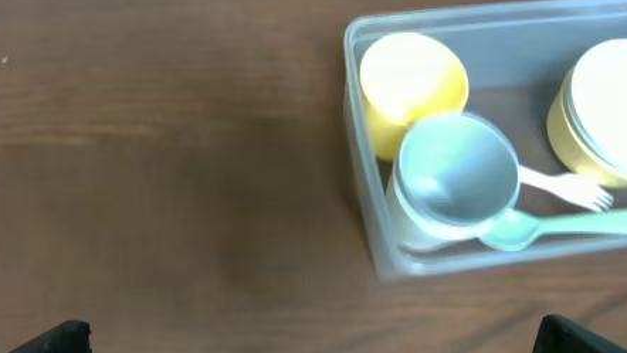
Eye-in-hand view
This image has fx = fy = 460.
- How far does the surface at column 612, row 255 lie from the point of view of this shot, in millimetres? A rough figure will do. Tell me briefly.
- Estimated at 381 millimetres.
- Estimate depth: the surface at column 222, row 63. (Unit: millimetres) A rough figure will do. Tell me briefly.
- About 428 millimetres.
- camera to the surface at column 361, row 180 distance pls
(Unit: millimetres) A rough figure will do. Answer in a sentence.
- Its depth is about 371 millimetres.
- Camera-to-surface at column 37, row 92 range, in millimetres? A rough figure will do. Tell me briefly.
- 404 millimetres, roughly.
- I'm trying to figure out if the surface at column 413, row 162 or the surface at column 570, row 287 is closer to the camera. Which? Answer in a sentence.
- Pretty sure it's the surface at column 413, row 162.
